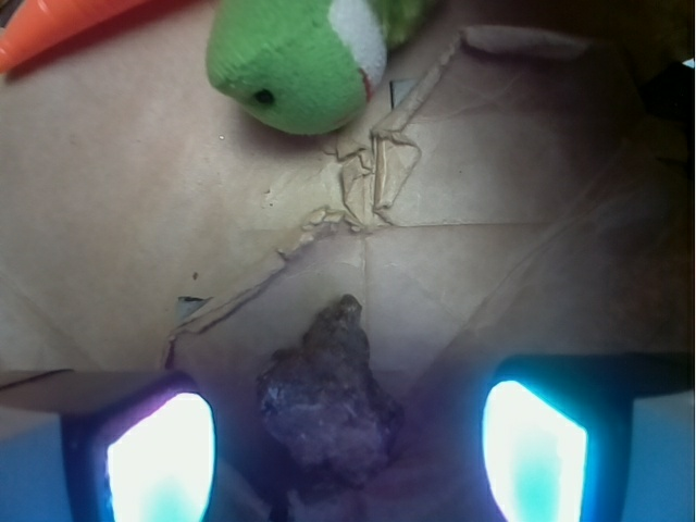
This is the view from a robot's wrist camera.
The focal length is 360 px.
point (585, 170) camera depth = 94 mm
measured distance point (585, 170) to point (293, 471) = 115 mm
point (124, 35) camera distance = 87 mm
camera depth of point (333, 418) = 84 mm
